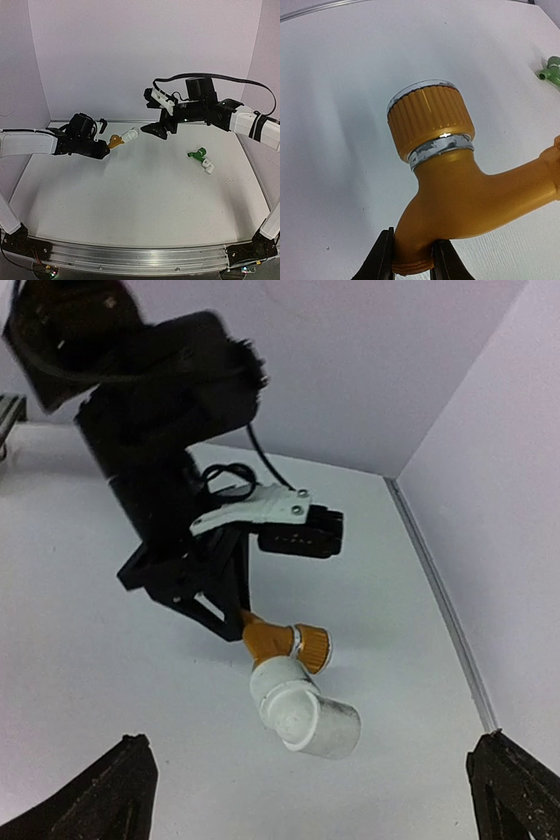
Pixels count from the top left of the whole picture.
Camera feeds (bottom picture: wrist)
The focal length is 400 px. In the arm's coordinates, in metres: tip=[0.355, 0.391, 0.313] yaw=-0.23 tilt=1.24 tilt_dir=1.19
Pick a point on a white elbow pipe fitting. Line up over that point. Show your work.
White elbow pipe fitting: at (301, 713)
Spot straight below the gripper: (183, 826)
Offset right in the image ≈ 0.030 m
Offset up in the image ≈ 0.050 m
Image right, in the arm's axes = (cos(yaw), sin(yaw)) = (cos(-0.23), sin(-0.23)) = (0.974, -0.228)
Image up, in the arm's axes = (-sin(yaw), cos(yaw)) = (0.228, 0.974)
Move = offset right × image right + offset up × image up = 0.030 × (0.974, -0.228) + 0.050 × (0.228, 0.974) = (0.041, 0.042) m
New position = tip + move = (0.355, 0.391) + (0.041, 0.042) = (0.396, 0.433) m
Distance to move = √(0.041² + 0.042²) = 0.059 m
Lined up before the move (within 0.02 m)? 0.059 ≥ 0.02, so no
